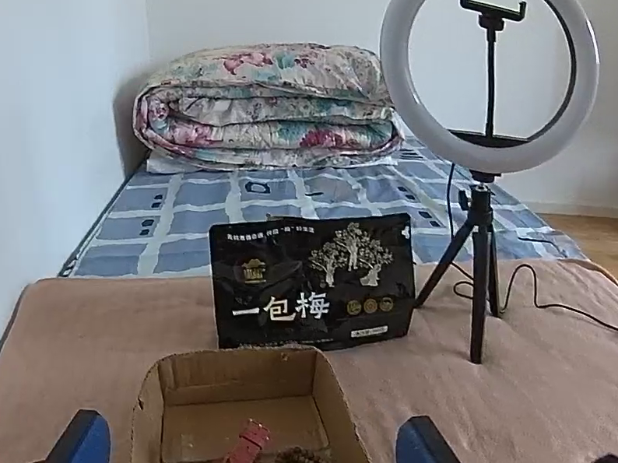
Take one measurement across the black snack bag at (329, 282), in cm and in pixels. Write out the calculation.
True span ≈ 23.7 cm
Opposite edges: (213, 289), (414, 278)
Span in the image = √((414 - 213)² + (289 - 278)²) = 201 px
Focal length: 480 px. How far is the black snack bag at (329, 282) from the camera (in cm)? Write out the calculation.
Depth = focal length · true span / span in the image = 480 · 23.7 / 201 = 56.6 cm
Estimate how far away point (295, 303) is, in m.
0.55
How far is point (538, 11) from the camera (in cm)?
140.1
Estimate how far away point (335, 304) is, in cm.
55.0
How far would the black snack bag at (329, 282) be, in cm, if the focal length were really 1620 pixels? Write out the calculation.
Depth = focal length · true span / span in the image = 1620 · 23.7 / 201 = 191.0 cm
